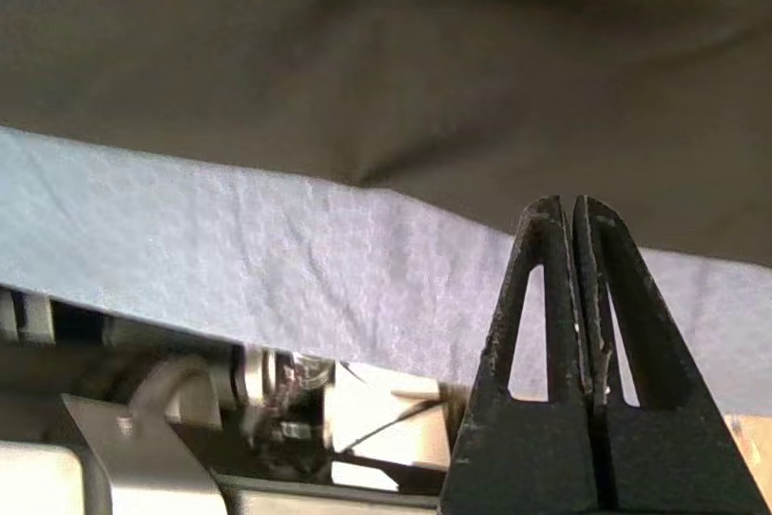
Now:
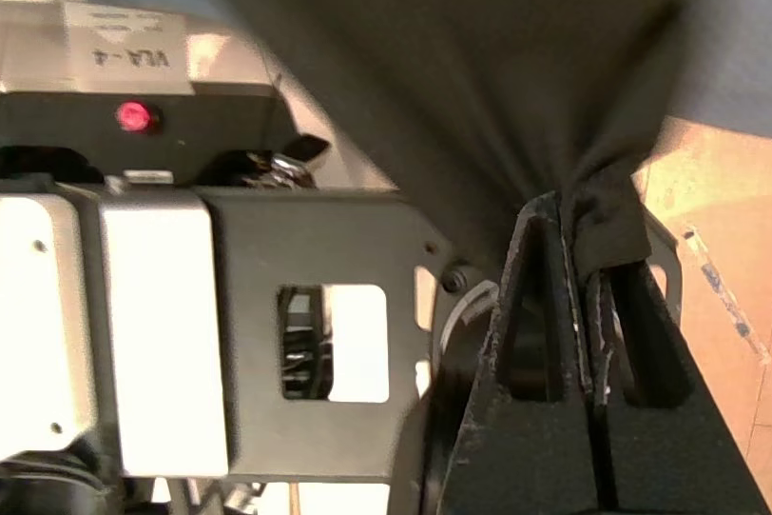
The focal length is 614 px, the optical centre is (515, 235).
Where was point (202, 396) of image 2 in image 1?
out of view
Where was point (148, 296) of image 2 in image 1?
out of view
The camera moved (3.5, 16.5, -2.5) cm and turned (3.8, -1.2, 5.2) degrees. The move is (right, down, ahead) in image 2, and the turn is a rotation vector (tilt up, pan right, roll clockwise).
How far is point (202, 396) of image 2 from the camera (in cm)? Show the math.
Match in image 1: out of view, so can't triangulate
Depth by eye ≈ 29.7 cm
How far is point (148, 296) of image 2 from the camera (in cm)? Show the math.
Match in image 1: out of view, so can't triangulate
Depth by eye ≈ 29.3 cm
